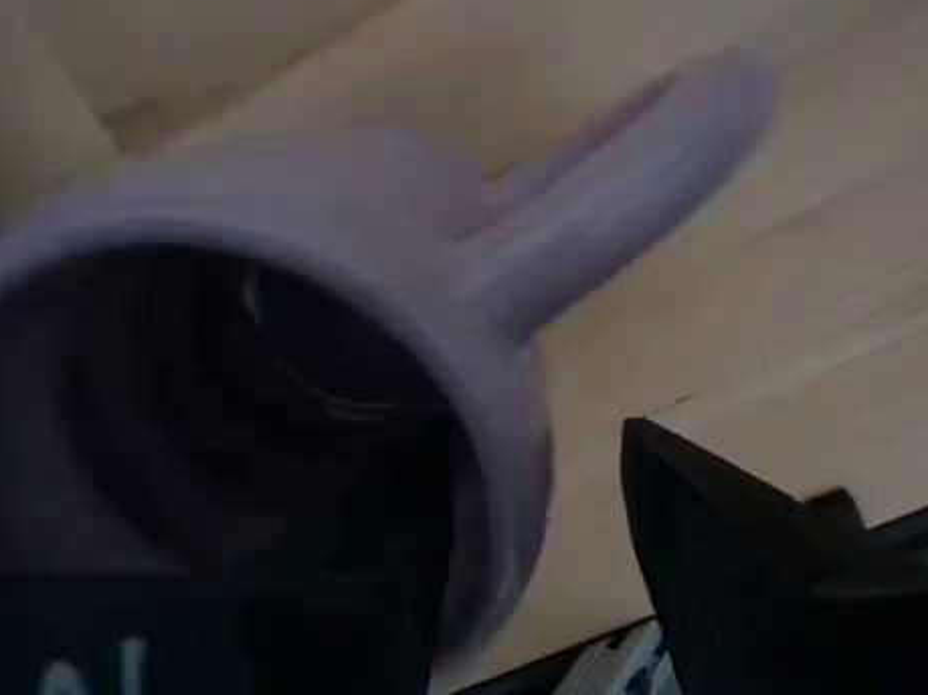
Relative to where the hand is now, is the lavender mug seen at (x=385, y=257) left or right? left
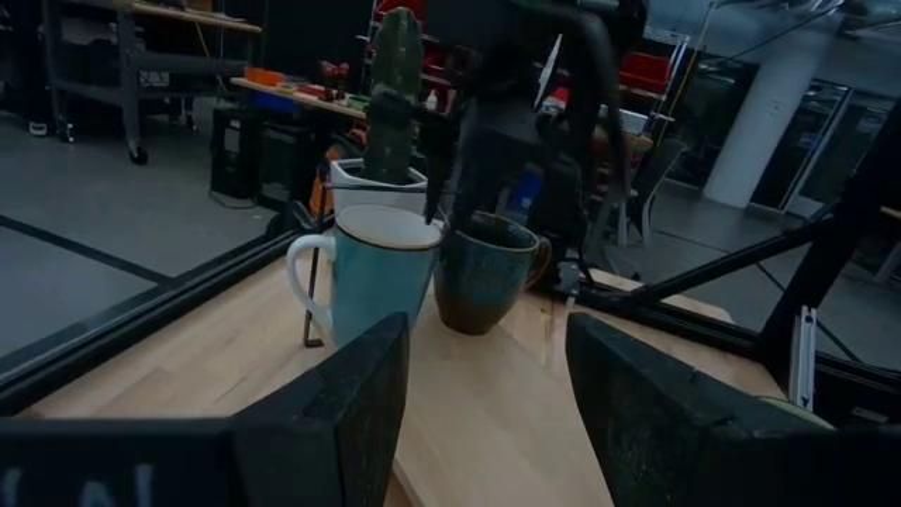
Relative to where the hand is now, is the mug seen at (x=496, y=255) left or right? right
